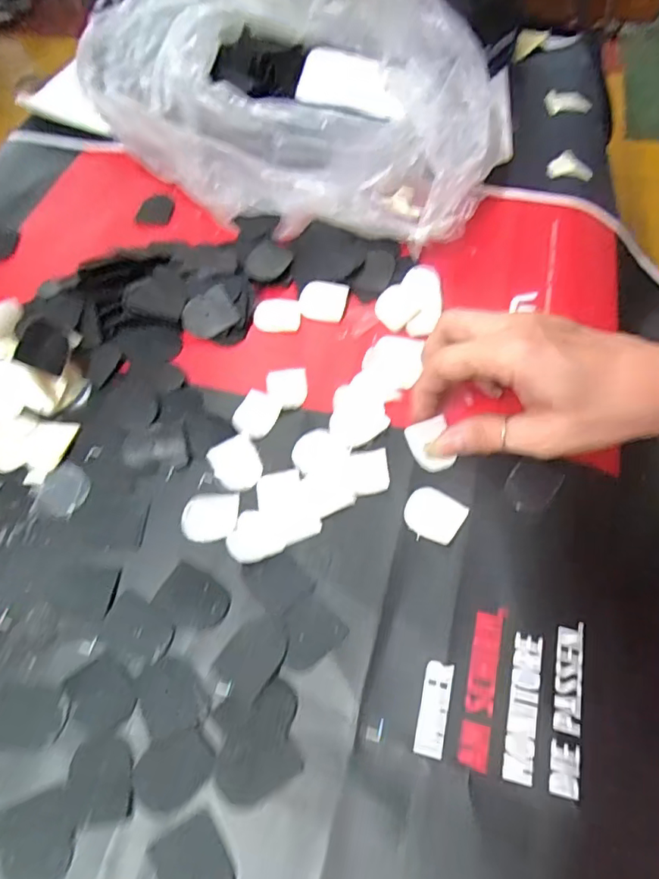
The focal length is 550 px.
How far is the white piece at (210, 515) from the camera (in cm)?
29.3
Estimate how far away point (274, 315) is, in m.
0.364
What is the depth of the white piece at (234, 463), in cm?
30.8
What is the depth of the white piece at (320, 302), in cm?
36.9
